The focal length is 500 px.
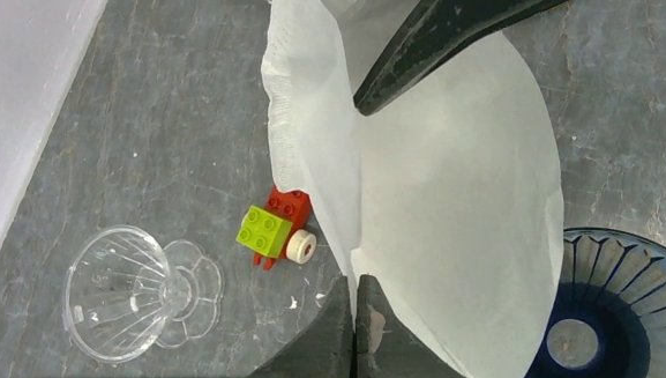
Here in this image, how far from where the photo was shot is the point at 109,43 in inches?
22.27

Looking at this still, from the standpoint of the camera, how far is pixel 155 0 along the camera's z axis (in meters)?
0.553

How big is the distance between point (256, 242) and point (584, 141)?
26.0cm

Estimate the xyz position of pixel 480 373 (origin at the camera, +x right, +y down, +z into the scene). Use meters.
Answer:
(0.043, 0.054, 0.140)

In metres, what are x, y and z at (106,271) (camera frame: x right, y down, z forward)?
(-0.189, 0.069, 0.426)

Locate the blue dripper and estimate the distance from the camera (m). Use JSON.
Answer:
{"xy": [663, 315], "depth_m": 0.183}

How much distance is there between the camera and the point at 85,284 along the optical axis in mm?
419

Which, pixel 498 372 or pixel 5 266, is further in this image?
pixel 5 266

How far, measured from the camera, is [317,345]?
0.298 ft

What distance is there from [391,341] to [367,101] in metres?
0.053

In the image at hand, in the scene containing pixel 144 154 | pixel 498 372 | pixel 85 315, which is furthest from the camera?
pixel 144 154

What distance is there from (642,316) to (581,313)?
0.108 ft

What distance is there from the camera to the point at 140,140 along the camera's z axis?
1.713ft

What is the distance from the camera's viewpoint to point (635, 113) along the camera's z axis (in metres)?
0.355

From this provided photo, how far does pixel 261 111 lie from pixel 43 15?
0.904 ft

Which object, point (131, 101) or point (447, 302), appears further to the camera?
point (131, 101)

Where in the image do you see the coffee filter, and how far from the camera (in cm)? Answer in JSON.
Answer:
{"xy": [443, 199], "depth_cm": 14.7}

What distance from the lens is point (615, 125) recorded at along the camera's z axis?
358 millimetres

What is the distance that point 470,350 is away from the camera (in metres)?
0.141
